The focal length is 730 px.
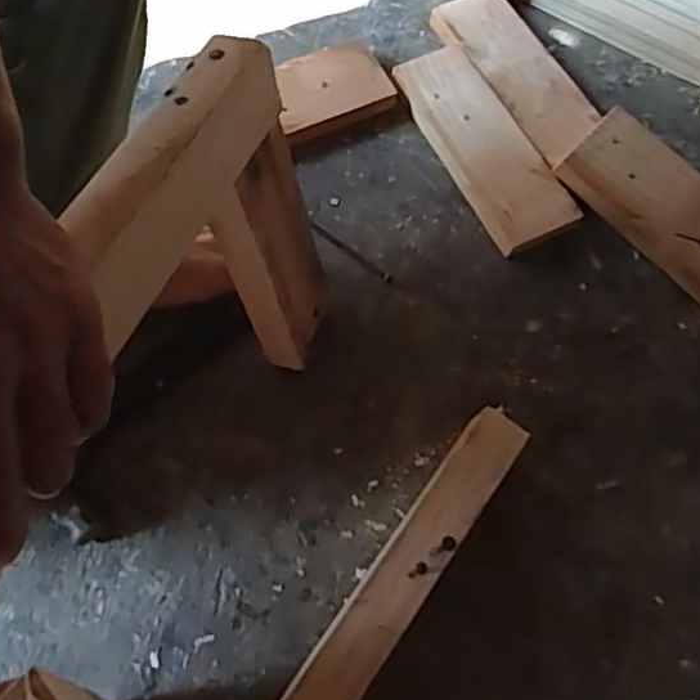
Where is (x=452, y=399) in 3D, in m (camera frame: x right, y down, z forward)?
(0.076, 0.034, 0.574)

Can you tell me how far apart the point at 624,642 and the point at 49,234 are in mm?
462

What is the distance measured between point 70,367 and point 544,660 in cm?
39.9

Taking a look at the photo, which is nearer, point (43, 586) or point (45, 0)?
point (45, 0)

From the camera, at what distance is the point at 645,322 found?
24.02 inches

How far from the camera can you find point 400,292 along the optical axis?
1.962 ft

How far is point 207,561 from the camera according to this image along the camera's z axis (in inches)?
20.74

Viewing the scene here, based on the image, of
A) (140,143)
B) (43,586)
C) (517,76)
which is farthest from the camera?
(517,76)

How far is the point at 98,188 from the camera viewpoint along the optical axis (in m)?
0.329

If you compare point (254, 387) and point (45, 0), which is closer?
point (45, 0)

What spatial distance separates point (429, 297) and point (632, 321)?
0.164 metres

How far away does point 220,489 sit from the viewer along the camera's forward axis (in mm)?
542

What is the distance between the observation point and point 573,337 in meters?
0.603

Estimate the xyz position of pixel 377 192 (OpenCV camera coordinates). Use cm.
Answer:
(2.3, -13.9, 62.7)

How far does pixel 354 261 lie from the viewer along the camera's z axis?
23.69 inches

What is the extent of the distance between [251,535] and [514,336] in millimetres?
251

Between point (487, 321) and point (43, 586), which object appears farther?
point (487, 321)

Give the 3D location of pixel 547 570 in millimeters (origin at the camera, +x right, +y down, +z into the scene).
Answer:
(135, 147, 549)

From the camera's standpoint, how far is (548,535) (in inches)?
21.85

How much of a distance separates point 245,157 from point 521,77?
0.365 m

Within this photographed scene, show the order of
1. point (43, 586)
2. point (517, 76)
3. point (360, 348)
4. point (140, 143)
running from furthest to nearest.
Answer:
point (517, 76) → point (360, 348) → point (43, 586) → point (140, 143)

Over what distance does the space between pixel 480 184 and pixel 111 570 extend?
40.8 centimetres

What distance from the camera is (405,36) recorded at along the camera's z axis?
684 millimetres
